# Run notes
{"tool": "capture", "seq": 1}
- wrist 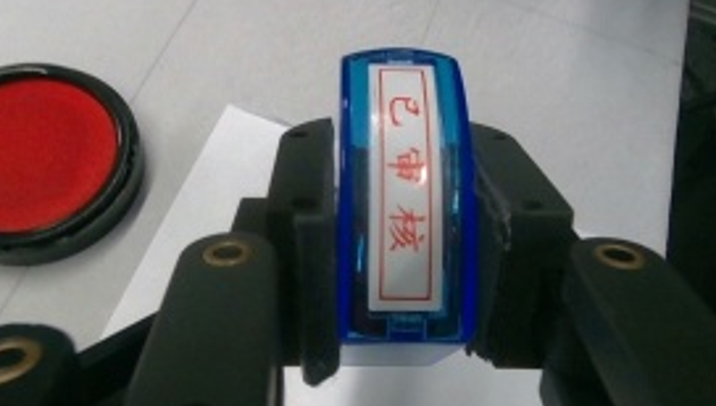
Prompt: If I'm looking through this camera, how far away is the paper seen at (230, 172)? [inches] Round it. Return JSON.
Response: {"result_in": 8}

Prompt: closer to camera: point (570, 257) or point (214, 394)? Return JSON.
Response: {"result": "point (214, 394)"}

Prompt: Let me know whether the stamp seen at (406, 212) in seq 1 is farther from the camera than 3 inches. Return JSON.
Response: {"result": true}

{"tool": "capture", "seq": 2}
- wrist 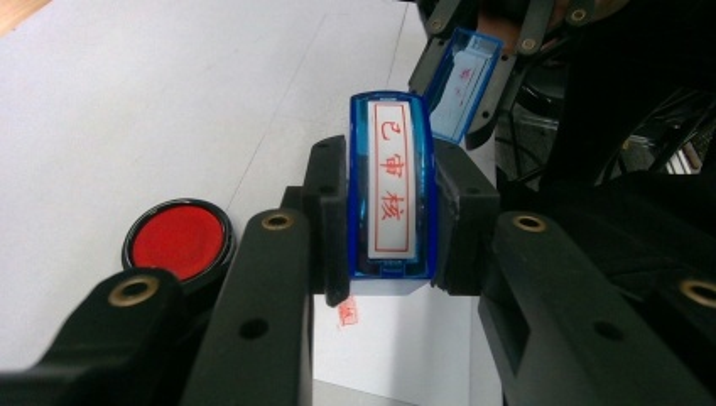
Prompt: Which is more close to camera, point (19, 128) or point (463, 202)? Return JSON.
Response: {"result": "point (463, 202)"}

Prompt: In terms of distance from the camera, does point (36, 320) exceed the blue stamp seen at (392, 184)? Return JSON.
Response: {"result": true}

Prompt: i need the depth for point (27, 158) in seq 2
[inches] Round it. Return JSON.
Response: {"result_in": 11}

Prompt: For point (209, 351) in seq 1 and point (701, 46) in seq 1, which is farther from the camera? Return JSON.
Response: {"result": "point (701, 46) in seq 1"}

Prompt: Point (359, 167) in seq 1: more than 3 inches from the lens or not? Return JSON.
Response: {"result": true}

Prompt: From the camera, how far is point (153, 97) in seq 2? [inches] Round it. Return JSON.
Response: {"result_in": 13}

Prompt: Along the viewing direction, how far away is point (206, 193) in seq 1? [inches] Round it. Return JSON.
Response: {"result_in": 8}

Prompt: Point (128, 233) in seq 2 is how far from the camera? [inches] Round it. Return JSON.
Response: {"result_in": 9}

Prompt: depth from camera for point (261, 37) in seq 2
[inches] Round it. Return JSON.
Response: {"result_in": 16}

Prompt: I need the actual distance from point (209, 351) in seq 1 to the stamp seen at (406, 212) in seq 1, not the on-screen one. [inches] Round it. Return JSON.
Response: {"result_in": 2}

